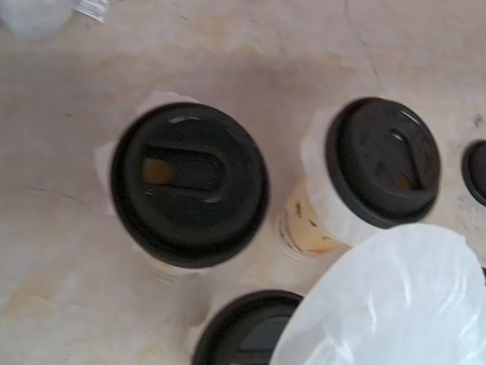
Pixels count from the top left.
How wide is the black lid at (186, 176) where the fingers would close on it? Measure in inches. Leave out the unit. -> 3.2
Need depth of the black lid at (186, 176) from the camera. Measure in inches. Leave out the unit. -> 8.6
